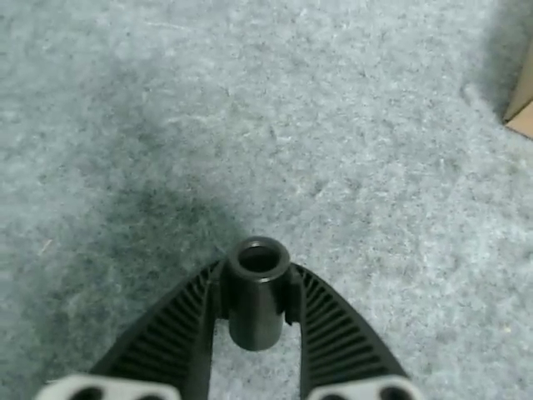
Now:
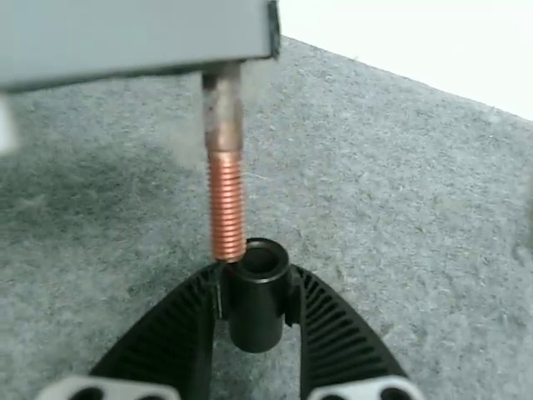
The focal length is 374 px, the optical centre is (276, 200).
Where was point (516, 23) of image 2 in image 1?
out of view
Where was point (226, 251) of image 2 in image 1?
moved
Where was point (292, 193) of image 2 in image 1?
[218, 44]
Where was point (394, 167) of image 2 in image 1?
[339, 0]
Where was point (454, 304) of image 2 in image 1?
[392, 153]
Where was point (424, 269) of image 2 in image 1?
[364, 119]
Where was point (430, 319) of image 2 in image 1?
[366, 171]
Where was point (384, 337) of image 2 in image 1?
[318, 194]
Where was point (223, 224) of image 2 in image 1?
moved
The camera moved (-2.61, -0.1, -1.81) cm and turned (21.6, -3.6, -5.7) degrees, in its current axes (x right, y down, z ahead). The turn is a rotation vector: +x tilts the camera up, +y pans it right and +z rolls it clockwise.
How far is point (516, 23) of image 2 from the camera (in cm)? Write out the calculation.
In image 1: out of view, so can't triangulate
Depth by eye ~ 33.7 cm
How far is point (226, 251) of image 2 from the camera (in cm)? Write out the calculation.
In image 1: it moved, so can't triangulate
Depth by eye ~ 10.4 cm
